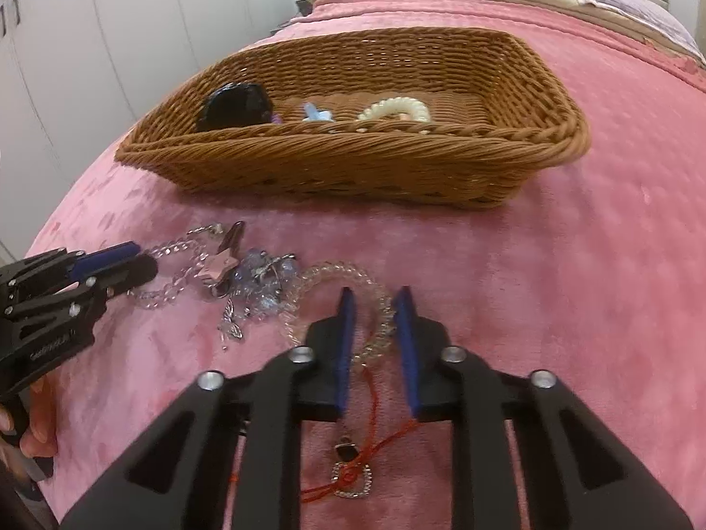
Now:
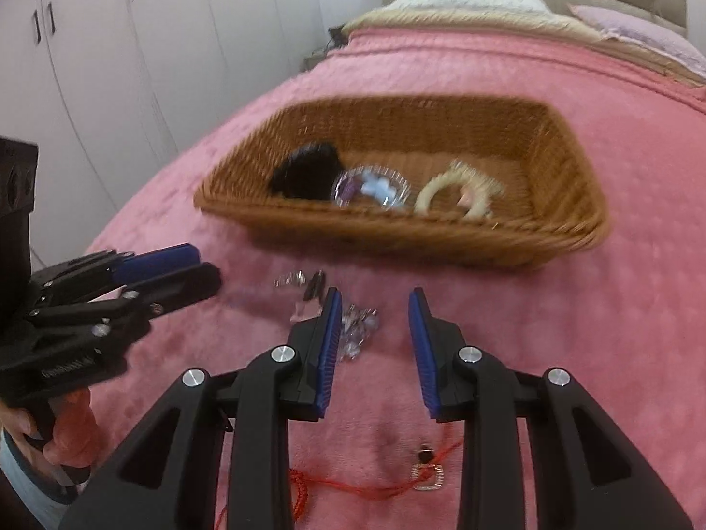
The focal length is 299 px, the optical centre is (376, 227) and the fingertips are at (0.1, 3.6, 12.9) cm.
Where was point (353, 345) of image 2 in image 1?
[273, 301]
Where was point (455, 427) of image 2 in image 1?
[388, 413]
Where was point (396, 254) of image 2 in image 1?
[323, 192]
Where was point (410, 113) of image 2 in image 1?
[352, 50]
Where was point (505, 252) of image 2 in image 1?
[451, 176]
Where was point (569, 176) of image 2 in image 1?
[535, 92]
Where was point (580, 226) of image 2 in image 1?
[549, 131]
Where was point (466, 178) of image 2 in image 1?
[414, 104]
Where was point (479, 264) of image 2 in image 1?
[421, 200]
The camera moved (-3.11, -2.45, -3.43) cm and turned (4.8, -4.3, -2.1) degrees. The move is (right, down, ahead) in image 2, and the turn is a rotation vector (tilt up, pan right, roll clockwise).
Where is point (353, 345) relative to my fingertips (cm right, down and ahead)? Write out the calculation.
Match in image 1: (273, 301)
Lens distortion: too large to triangulate
Estimated depth ≈ 16.3 cm
Right of the camera ≈ -1.3 cm
Down from the camera ≈ 6.8 cm
From the fingertips = (right, down, depth) − fingertips = (-1.3, 6.8, 16.3) − (0.1, 3.6, 12.9) = (-1.4, 3.2, 3.4) cm
Between the fingers? no
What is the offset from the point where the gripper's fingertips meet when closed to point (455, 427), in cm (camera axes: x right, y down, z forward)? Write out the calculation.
Match in image 1: (388, 413)
Lens distortion: too large to triangulate
Estimated depth ≈ 12.1 cm
Right of the camera ≈ 3.9 cm
Down from the camera ≈ 10.0 cm
From the fingertips = (right, down, depth) − fingertips = (3.9, 10.0, 12.1) − (0.1, 3.6, 12.9) = (3.8, 6.4, -0.8) cm
Between the fingers? no
